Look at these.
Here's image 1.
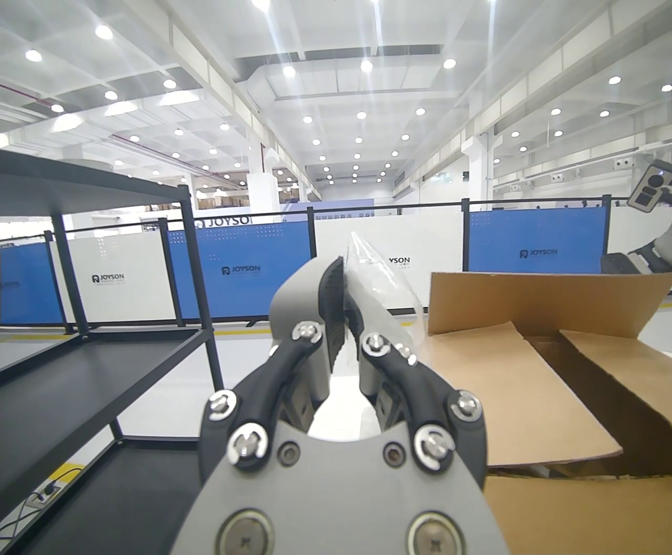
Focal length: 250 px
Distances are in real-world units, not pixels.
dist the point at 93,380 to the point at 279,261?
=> Roughly 6.8ft.
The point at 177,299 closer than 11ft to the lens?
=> Yep.
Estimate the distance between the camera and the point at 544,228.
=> Roughly 7.7ft.
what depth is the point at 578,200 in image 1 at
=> Roughly 7.5ft.
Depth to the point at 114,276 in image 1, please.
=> Roughly 8.2ft.
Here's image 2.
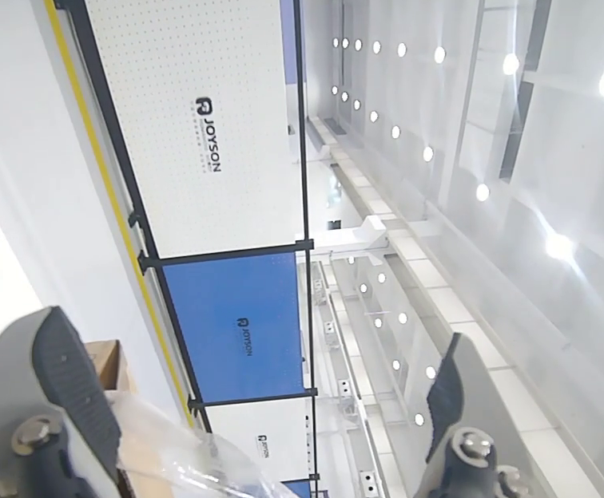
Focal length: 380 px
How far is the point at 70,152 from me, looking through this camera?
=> Roughly 5.8ft.
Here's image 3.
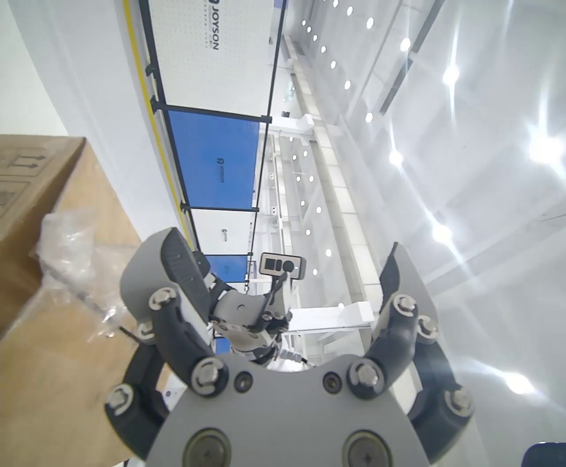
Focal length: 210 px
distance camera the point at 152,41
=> Roughly 5.2ft.
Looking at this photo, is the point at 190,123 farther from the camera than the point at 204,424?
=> Yep.
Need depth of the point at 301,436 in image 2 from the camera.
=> Roughly 11.4ft.
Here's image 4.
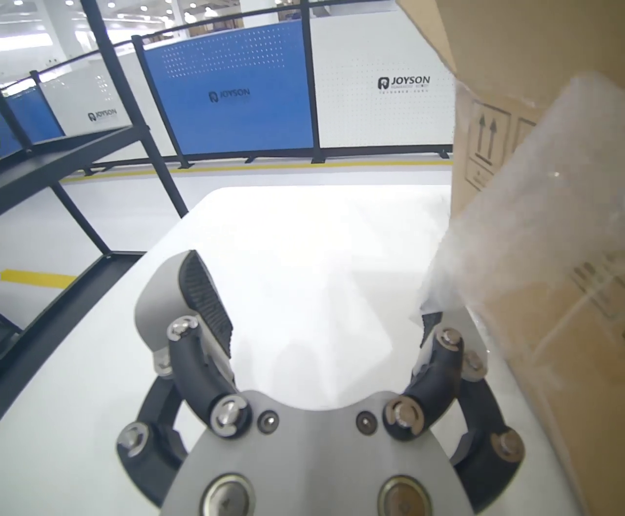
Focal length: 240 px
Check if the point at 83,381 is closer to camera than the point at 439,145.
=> Yep.
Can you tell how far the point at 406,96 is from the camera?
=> Roughly 5.9ft.
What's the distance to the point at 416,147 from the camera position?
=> Roughly 6.8ft.
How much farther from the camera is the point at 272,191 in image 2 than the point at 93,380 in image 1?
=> 6.5ft.
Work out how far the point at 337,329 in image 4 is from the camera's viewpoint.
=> Roughly 0.6ft.
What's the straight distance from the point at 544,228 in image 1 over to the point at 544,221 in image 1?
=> Roughly 0.2ft.
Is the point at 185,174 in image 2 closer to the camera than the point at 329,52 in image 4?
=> Nope.
